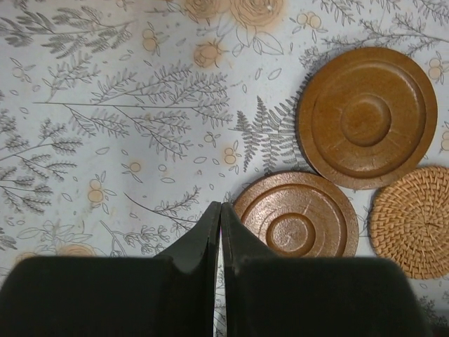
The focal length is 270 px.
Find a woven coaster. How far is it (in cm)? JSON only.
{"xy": [409, 228], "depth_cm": 22.9}
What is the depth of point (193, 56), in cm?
21.1
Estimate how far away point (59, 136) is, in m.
0.219
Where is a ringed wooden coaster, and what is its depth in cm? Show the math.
Location: (368, 112)
Endpoints: (307, 157), (428, 78)
Apparent size = √((428 − 307)² + (157 − 78)²) = 145 px
Actual size ≈ 10.9 cm
Depth = focal length × actual size ÷ apparent size = 270 × 10.9 ÷ 145 = 20.3 cm
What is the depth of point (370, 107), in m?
0.213
